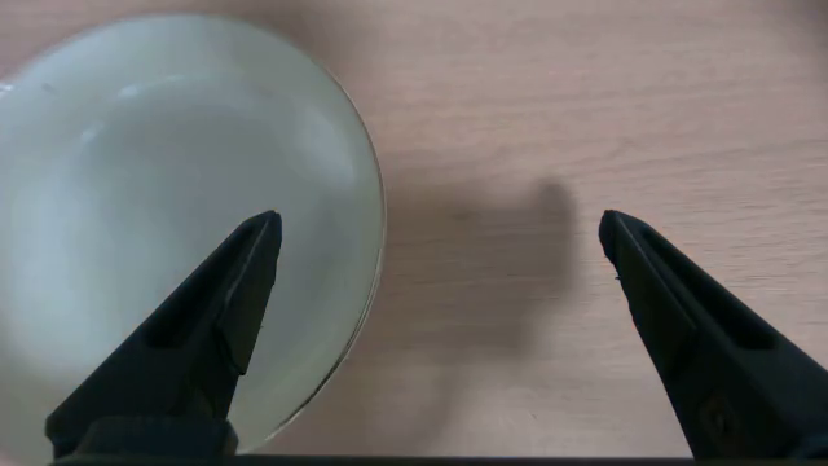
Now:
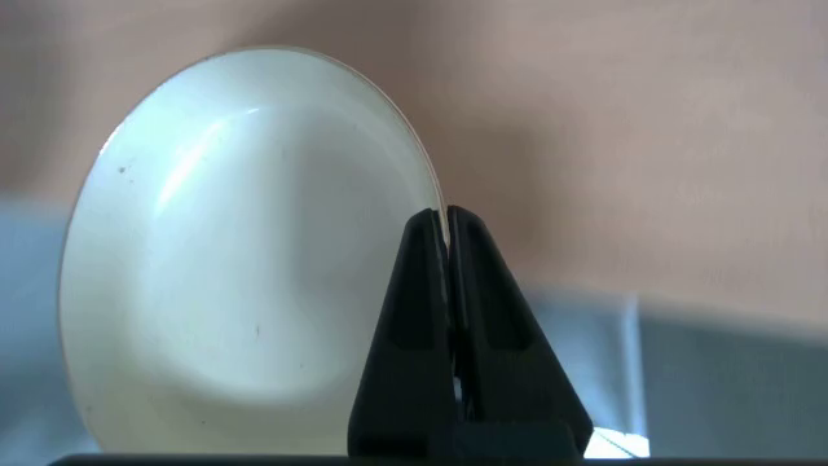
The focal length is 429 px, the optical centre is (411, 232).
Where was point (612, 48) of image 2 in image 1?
[505, 203]
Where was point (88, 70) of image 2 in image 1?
out of view
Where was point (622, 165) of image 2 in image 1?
[542, 339]
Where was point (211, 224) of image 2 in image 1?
out of view
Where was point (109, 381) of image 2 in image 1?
out of view
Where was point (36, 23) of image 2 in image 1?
out of view
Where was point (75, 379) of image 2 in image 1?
out of view
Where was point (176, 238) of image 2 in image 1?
out of view
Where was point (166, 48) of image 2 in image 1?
out of view
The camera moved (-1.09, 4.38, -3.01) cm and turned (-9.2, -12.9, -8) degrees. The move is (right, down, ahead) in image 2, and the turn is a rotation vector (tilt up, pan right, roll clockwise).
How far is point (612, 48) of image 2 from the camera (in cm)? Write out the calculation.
In image 1: (505, 203)
Lens distortion: small
Without the rotation = (505, 203) rotated by (9.2, 12.9, 8) degrees = (626, 149)
Shift in y = 149 − 48 = 101 px
Pixels from centre = 149 − 232 = -83 px
Depth = (focal length × move down − pixels from centre × move ahead) ÷ shift = (429 × 4.38 − (-83) × (-3.01)) ÷ 101 = (1879.02 − 249.83) ÷ 101 = 1629.19 ÷ 101 = 16.1 cm
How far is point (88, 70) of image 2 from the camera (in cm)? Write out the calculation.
In image 1: out of view, so can't triangulate
Depth by eye ≈ 22.7 cm
